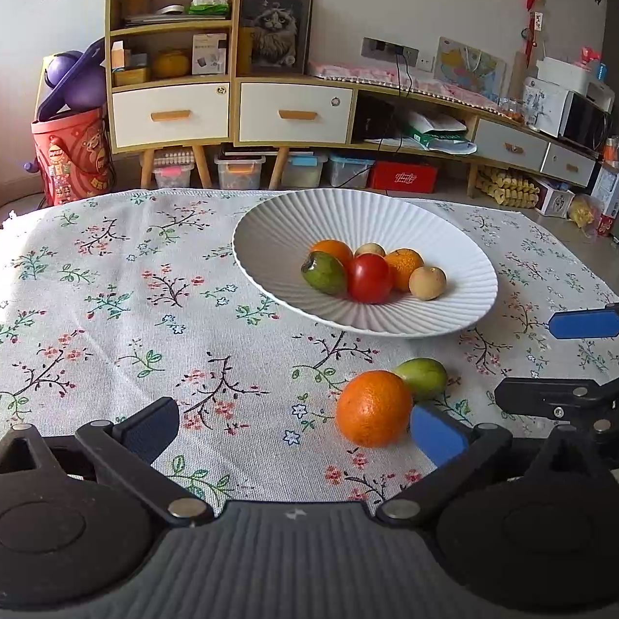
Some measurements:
Width of the red tomato at (x=369, y=275) greater than 7 centimeters? Nope.
Which is at a greater distance from the camera, the white ribbed plate at (x=275, y=235) or the red tomato at (x=369, y=275)? The white ribbed plate.
Determine whether the orange at (x=374, y=404) or the floral cloth at (x=99, y=308) is closer to the camera. The orange.
